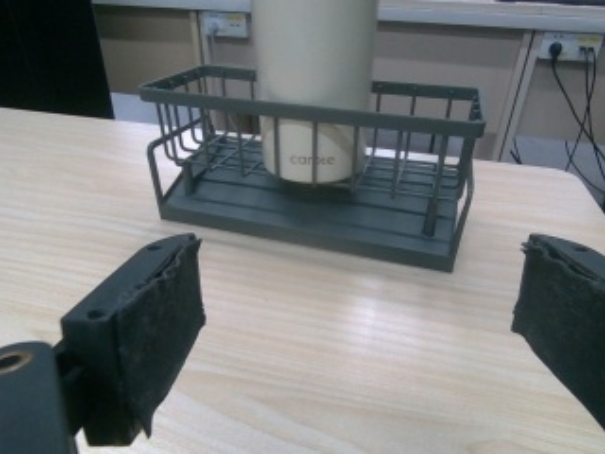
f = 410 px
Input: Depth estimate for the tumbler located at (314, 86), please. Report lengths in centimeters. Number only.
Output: 25.7
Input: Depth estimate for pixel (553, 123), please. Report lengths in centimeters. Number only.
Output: 145.9
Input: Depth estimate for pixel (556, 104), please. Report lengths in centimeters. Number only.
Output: 142.1
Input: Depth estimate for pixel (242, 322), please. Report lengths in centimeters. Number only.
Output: 24.4
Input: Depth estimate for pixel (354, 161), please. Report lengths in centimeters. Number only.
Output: 28.3
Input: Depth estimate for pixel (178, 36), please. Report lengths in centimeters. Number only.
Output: 158.6
